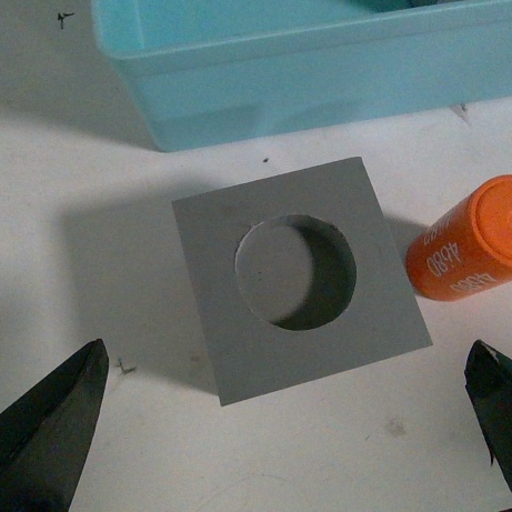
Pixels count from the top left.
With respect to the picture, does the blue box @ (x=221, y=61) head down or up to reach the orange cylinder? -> down
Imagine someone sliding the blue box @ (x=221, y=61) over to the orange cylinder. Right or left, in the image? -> right
